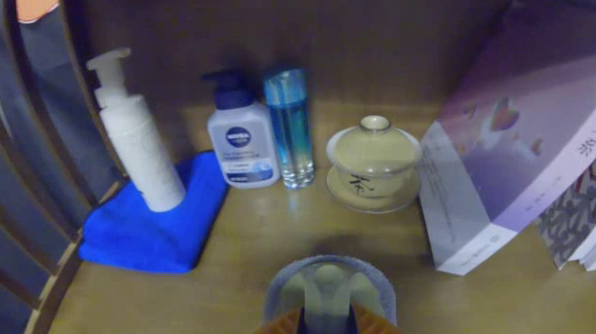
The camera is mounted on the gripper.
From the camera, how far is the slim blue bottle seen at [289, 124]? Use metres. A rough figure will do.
0.25 m
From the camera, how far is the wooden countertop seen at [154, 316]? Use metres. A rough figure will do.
0.19 m
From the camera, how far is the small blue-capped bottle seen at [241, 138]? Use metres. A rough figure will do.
0.26 m
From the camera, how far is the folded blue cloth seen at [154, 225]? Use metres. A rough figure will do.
0.24 m
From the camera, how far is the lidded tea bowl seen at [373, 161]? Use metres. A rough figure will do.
0.24 m
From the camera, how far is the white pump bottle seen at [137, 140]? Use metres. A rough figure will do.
0.22 m
